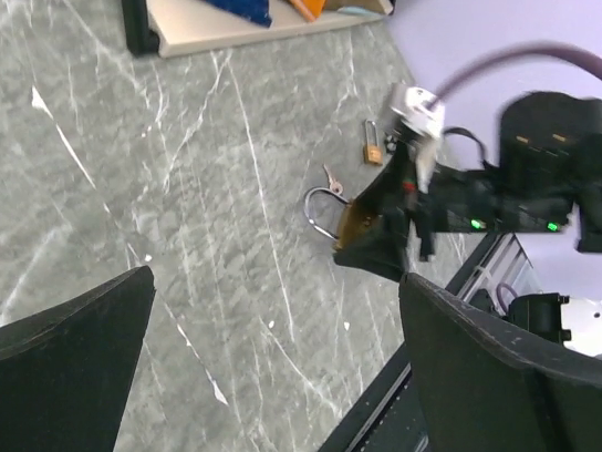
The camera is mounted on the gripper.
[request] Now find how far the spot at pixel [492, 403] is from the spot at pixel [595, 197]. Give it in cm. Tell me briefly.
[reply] Just about 31.2 cm.
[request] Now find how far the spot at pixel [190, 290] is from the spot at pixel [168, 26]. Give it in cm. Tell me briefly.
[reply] Just about 26.7 cm.
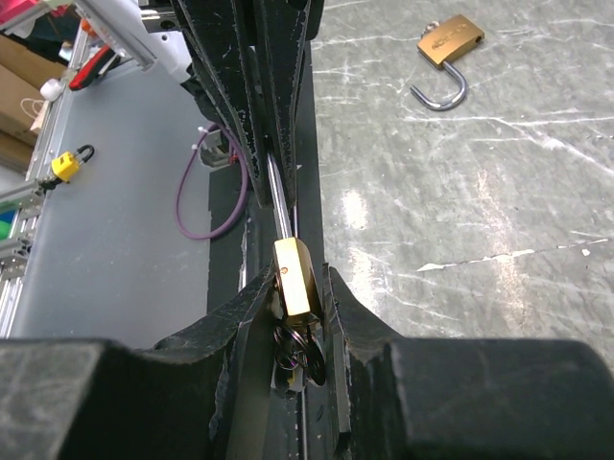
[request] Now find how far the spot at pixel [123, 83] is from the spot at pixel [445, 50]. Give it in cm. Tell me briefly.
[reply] Just about 62.0 cm.
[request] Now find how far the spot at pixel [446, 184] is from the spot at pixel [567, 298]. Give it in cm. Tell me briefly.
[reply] Just about 16.1 cm.
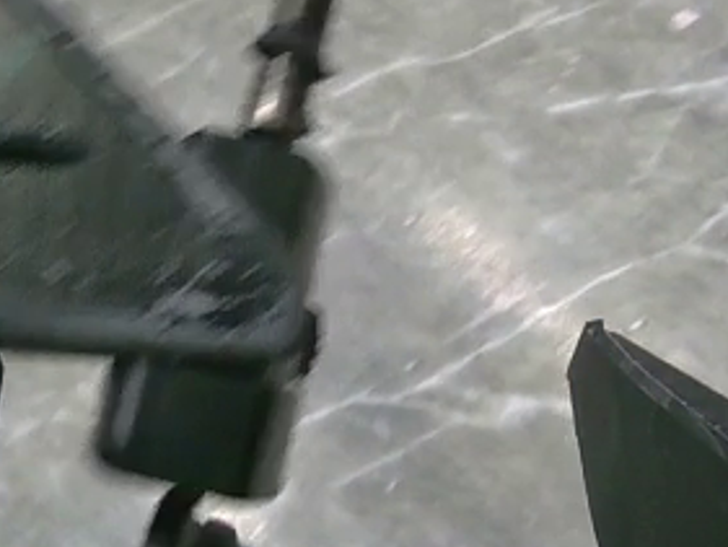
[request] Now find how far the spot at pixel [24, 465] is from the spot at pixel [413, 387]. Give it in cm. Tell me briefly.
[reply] Just about 19.0 cm.
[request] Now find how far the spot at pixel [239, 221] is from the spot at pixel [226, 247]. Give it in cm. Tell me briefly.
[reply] Just about 0.4 cm.
